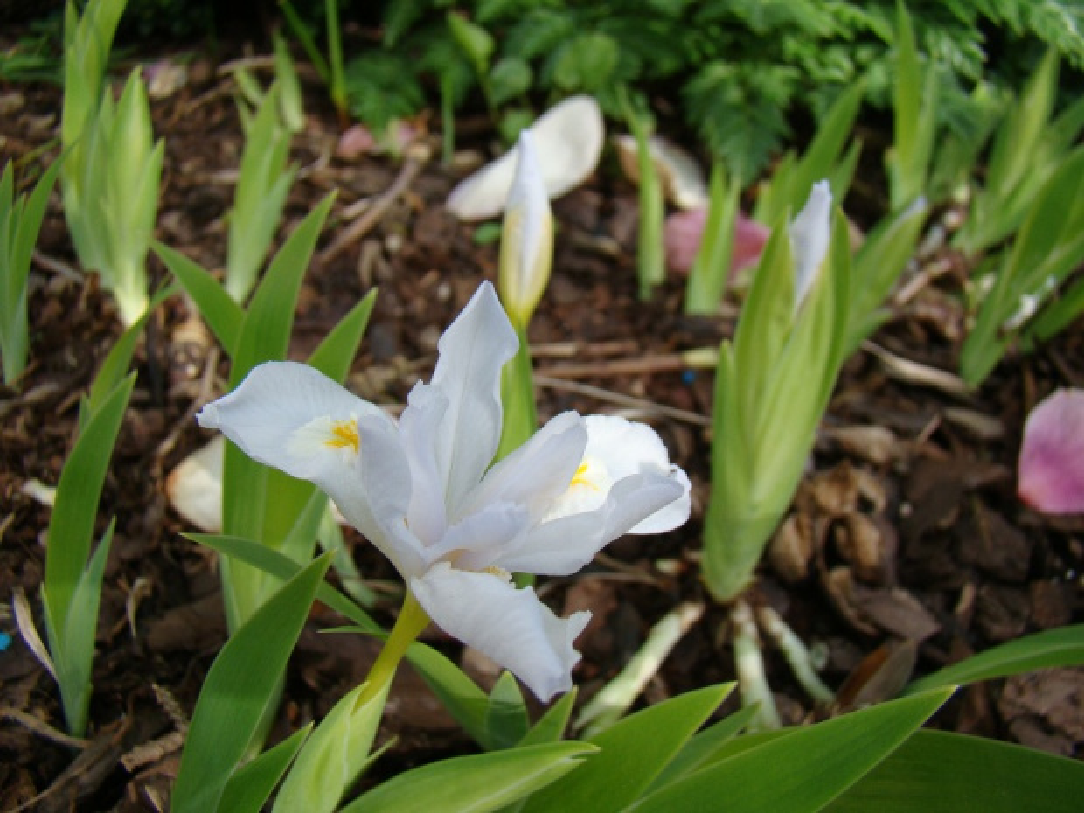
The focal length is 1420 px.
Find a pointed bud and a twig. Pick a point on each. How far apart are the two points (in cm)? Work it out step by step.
Pointed bud: at (525, 236), depth ≈ 26.4 cm
Twig: at (625, 401), depth ≈ 34.0 cm
Offset across the image ≈ 3.8 cm
Depth offset = 34.0 − 26.4 = 7.6 cm
Distance = √(offset across the image² + depth offset²) = √(3.8² + 7.6²) = 8.5 cm
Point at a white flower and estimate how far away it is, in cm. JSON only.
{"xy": [462, 490], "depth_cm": 21.0}
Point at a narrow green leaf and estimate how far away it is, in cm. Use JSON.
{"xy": [247, 355], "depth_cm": 23.6}
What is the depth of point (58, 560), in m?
0.23
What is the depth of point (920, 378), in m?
0.36
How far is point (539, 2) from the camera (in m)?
0.39
